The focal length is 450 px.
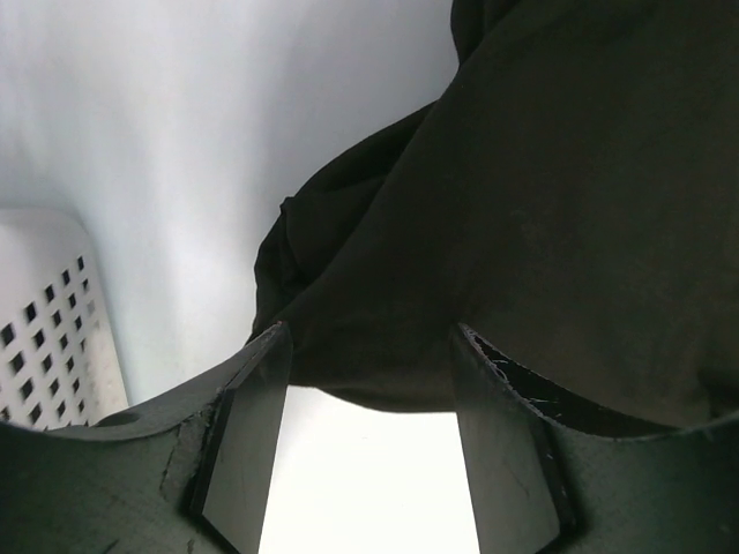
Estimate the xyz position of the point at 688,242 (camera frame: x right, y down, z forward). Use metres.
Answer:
(0.108, -0.013, 0.152)

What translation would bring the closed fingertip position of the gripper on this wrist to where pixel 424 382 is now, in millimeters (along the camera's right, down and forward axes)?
(20, 19, 14)

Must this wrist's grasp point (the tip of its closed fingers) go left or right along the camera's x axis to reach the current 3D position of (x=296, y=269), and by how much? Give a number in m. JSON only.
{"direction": "left", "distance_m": 0.026}

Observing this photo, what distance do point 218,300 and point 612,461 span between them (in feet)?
0.642

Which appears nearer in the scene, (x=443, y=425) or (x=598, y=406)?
(x=598, y=406)

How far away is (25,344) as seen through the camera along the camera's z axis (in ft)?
0.478

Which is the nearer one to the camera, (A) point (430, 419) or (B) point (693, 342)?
(B) point (693, 342)

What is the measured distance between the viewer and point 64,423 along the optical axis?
0.555 feet

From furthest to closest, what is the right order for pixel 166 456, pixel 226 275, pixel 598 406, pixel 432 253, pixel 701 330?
pixel 226 275
pixel 701 330
pixel 432 253
pixel 598 406
pixel 166 456

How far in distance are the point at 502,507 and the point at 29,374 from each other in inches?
5.95

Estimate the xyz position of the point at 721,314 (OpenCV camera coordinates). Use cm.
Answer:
(12.7, 1.2, 16.3)

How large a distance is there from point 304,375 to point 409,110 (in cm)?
10.8

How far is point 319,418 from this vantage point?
0.244 meters

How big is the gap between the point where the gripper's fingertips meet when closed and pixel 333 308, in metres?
0.014

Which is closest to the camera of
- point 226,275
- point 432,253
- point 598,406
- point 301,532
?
point 598,406

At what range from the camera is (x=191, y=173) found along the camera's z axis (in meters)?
0.191

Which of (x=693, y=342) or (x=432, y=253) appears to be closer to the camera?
(x=432, y=253)

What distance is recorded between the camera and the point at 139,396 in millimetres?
247

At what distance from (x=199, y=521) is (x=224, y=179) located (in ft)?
0.483

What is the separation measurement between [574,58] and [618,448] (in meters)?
0.115

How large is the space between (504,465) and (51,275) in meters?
0.168

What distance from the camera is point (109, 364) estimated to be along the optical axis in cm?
21.4

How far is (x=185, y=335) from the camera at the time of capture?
22.7cm

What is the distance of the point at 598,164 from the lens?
0.458 ft

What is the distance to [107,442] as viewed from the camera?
0.049 m

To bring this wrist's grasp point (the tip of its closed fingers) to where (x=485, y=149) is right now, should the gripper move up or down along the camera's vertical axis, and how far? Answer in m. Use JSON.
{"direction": "up", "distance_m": 0.056}

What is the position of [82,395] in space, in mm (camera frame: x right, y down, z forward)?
(-121, 48, 185)
